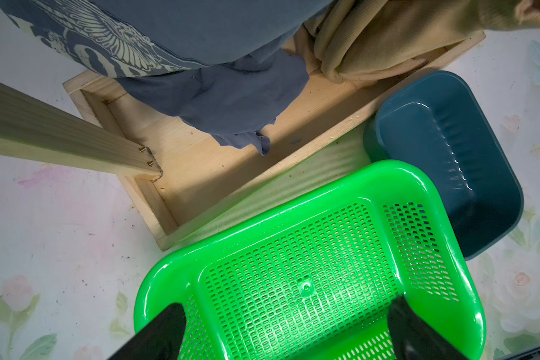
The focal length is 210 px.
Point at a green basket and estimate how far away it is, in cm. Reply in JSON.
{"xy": [286, 287], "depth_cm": 32.8}
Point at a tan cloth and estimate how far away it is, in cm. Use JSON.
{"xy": [386, 22], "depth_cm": 23.1}
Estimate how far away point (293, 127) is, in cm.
33.7
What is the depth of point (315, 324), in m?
0.33
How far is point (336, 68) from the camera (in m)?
0.29
